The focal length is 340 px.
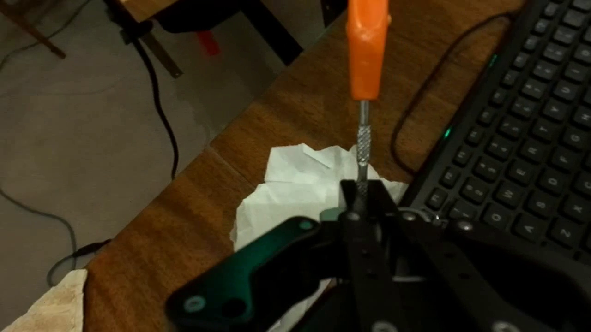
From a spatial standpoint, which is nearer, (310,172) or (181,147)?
(310,172)

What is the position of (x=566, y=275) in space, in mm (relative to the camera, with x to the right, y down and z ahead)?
(76, 30, 95)

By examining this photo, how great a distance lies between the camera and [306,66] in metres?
0.33

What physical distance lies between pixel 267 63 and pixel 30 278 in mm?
1151

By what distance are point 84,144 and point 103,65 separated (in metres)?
0.40

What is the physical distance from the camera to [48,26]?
1.70 metres

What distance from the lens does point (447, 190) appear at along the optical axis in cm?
23.6

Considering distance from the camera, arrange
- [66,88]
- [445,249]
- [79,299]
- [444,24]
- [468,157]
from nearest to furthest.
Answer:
[445,249] < [468,157] < [79,299] < [444,24] < [66,88]

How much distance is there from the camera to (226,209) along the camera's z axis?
0.944ft

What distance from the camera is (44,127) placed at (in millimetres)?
1441

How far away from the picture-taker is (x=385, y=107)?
296 mm

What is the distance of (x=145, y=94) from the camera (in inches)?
55.37

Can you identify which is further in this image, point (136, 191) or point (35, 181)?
point (35, 181)

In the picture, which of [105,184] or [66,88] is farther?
[66,88]

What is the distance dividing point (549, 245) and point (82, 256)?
1348 mm

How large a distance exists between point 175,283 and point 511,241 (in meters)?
0.24

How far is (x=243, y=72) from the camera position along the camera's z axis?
1.35 m

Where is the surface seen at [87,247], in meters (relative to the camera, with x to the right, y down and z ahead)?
(-0.738, 0.281, 1.187)

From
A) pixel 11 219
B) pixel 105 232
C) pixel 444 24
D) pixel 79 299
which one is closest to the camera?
pixel 79 299

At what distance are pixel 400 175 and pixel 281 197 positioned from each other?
96 mm

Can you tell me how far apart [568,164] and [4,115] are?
1.98m

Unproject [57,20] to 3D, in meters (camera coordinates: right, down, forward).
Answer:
(-1.209, -0.744, 1.709)

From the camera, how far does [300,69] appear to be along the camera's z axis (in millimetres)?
330
